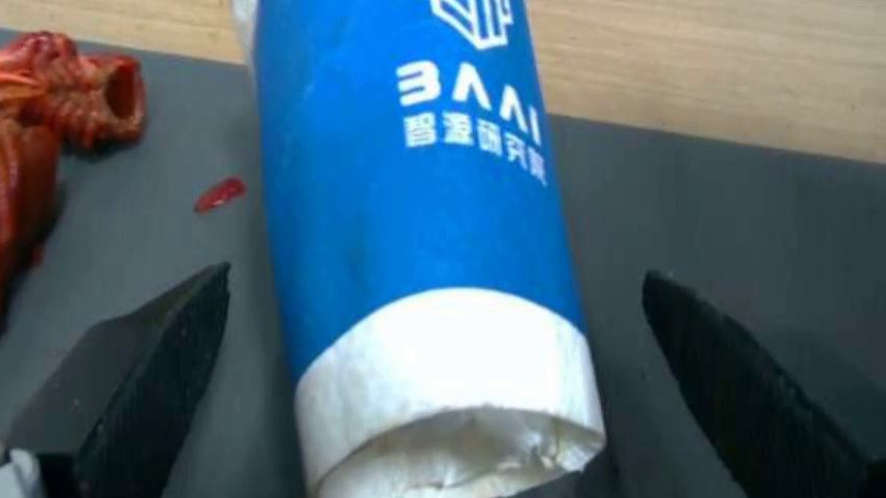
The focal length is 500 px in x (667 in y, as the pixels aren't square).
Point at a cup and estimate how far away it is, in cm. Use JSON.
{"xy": [421, 226], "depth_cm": 9.2}
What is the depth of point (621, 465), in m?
0.125
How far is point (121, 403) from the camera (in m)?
0.078
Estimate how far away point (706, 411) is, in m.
0.099
